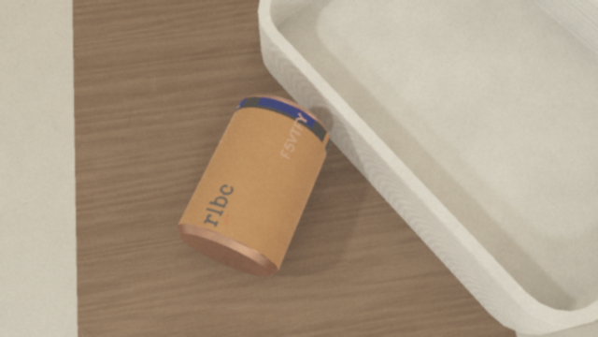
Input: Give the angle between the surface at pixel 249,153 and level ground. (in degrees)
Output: 9
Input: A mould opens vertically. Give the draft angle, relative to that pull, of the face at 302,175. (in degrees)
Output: 35
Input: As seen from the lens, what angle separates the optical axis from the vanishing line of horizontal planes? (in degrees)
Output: 67
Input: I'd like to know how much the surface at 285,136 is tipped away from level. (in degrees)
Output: 17
